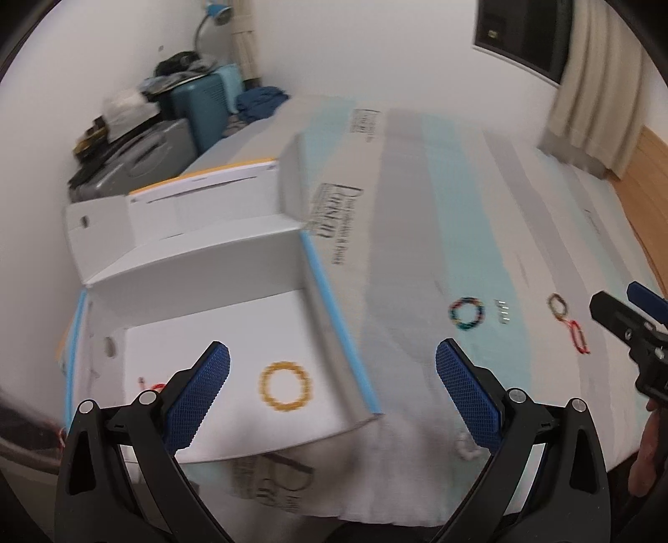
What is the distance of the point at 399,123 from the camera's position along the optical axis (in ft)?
2.806

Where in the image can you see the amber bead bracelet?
(286,388)

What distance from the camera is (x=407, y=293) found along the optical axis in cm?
39.7

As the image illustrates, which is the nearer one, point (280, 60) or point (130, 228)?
point (130, 228)

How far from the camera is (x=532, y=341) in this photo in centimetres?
33.4

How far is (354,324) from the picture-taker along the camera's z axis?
0.361 metres

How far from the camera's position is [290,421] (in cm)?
27.0

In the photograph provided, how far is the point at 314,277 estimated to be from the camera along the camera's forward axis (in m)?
0.290

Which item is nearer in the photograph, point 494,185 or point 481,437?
point 481,437

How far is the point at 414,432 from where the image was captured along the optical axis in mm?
266

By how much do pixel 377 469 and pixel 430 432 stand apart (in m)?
0.083

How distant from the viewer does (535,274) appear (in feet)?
1.419

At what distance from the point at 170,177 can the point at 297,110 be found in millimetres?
574

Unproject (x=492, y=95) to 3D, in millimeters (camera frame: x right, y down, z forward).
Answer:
(737, -823, 784)

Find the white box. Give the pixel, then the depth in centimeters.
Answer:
(234, 334), 34.1 centimeters

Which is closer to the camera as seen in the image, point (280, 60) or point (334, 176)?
point (334, 176)

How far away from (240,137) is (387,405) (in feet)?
3.045

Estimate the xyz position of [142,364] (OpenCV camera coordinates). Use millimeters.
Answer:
(-286, 135, 295)

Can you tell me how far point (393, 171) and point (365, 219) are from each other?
24.8 centimetres
